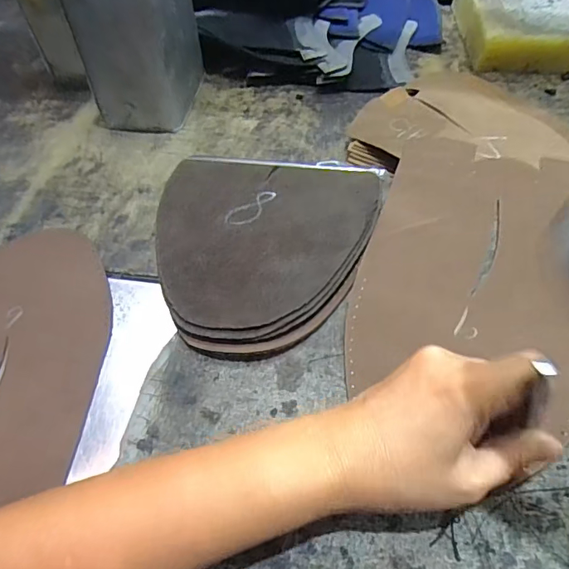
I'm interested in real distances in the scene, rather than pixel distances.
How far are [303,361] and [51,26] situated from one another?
621 millimetres

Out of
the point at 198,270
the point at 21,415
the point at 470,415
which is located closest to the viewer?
the point at 470,415

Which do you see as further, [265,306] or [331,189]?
[331,189]

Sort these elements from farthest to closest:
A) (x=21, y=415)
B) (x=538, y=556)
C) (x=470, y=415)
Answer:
1. (x=21, y=415)
2. (x=538, y=556)
3. (x=470, y=415)

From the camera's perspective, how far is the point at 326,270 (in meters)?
0.325

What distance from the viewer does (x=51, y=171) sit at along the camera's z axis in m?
0.566

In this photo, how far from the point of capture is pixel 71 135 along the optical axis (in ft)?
1.975

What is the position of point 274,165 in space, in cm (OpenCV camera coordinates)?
(-0.9, -10.1, 39.8)

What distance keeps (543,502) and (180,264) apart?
261mm

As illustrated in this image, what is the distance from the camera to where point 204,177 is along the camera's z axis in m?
0.381

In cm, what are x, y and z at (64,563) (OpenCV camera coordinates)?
(-8.4, 10.7, 18.0)

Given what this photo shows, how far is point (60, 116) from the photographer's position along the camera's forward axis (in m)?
0.627

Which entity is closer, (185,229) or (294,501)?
(294,501)

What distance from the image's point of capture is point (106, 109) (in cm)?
59.2

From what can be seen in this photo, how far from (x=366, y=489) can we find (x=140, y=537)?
95 mm

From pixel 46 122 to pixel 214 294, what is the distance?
45.4 cm

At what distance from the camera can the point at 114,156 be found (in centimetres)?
57.7

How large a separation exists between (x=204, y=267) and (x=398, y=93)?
0.360 metres

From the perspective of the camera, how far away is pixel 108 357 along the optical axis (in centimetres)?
40.6

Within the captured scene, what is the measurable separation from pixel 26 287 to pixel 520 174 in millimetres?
448

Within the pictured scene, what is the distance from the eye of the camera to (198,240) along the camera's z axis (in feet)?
1.129

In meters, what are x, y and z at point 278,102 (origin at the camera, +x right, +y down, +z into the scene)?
(-0.008, -0.246, 0.638)

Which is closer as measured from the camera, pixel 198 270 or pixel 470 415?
pixel 470 415
